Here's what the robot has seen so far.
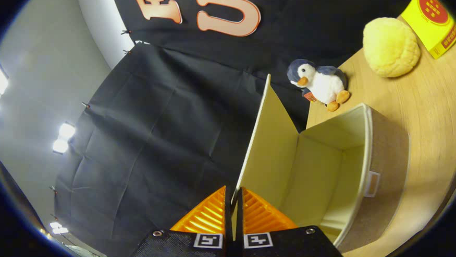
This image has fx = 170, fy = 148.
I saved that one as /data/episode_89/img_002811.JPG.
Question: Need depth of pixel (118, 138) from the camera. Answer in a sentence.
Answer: Pixel (118, 138) sits 86.3 cm from the camera.

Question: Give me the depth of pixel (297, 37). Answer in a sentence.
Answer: Along the camera's viewing axis, pixel (297, 37) is 61.7 cm out.

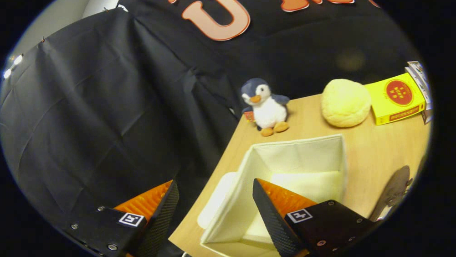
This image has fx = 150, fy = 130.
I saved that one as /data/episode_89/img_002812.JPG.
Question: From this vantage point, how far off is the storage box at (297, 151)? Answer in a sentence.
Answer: The storage box at (297, 151) lies at roughly 28.5 cm from the camera.

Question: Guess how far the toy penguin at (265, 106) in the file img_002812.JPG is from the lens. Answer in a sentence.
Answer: The toy penguin at (265, 106) in the file img_002812.JPG is at a depth of 50.4 cm.

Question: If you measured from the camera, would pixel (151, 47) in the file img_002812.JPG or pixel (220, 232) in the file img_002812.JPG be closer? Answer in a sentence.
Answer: Of pixel (220, 232) in the file img_002812.JPG and pixel (151, 47) in the file img_002812.JPG, the one nearer the lens is pixel (220, 232) in the file img_002812.JPG.

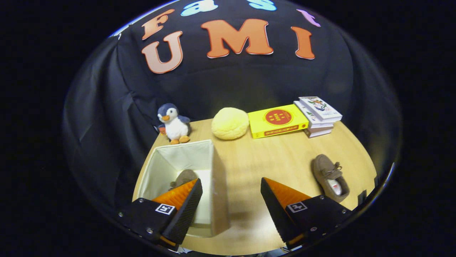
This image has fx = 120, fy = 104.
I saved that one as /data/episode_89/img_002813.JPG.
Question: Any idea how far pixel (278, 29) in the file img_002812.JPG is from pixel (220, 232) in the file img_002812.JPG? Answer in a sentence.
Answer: The segment joining pixel (278, 29) in the file img_002812.JPG and pixel (220, 232) in the file img_002812.JPG has a length of 76.7 cm.

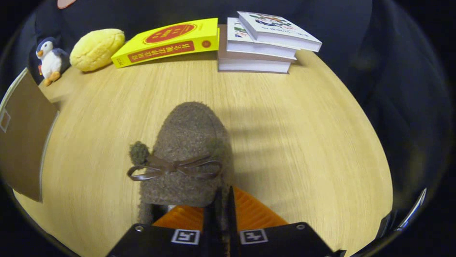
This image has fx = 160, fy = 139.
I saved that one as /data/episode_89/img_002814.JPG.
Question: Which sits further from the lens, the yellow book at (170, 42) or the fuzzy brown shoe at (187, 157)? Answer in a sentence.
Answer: Of the fuzzy brown shoe at (187, 157) and the yellow book at (170, 42), the more remote from the camera is the yellow book.

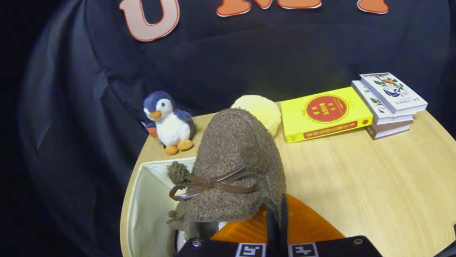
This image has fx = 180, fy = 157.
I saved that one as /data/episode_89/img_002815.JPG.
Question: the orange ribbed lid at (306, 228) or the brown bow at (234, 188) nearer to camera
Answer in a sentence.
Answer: Comparing the orange ribbed lid at (306, 228) with the brown bow at (234, 188), the nearer to the camera is the orange ribbed lid.

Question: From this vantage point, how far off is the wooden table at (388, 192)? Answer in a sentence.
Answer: From where the picture was taken, the wooden table at (388, 192) is about 27.2 cm away.

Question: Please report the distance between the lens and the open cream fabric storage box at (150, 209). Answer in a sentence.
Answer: The camera is separated from the open cream fabric storage box at (150, 209) by 32.9 cm.

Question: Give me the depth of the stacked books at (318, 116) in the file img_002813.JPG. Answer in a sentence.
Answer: The stacked books at (318, 116) in the file img_002813.JPG lies at roughly 45.4 cm from the camera.

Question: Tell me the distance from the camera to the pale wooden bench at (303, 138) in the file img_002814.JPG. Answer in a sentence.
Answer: The estimated depth of the pale wooden bench at (303, 138) in the file img_002814.JPG from the camera is 22.9 cm.

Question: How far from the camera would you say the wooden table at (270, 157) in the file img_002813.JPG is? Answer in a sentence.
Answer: The z-distance from the camera to the wooden table at (270, 157) in the file img_002813.JPG is 42.8 cm.

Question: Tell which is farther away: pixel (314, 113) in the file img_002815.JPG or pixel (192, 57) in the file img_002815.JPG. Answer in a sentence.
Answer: When pixel (314, 113) in the file img_002815.JPG and pixel (192, 57) in the file img_002815.JPG are compared by camera distance, the farther is pixel (192, 57) in the file img_002815.JPG.

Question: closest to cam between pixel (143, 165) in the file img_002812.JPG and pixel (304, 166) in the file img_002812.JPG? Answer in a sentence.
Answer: When pixel (143, 165) in the file img_002812.JPG and pixel (304, 166) in the file img_002812.JPG are compared by distance to the camera, the closer is pixel (304, 166) in the file img_002812.JPG.

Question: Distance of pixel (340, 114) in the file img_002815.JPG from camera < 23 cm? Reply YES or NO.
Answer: NO

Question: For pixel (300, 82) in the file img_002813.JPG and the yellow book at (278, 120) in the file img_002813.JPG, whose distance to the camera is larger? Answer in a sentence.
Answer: Looking at pixel (300, 82) in the file img_002813.JPG and the yellow book at (278, 120) in the file img_002813.JPG, the one further back is pixel (300, 82) in the file img_002813.JPG.

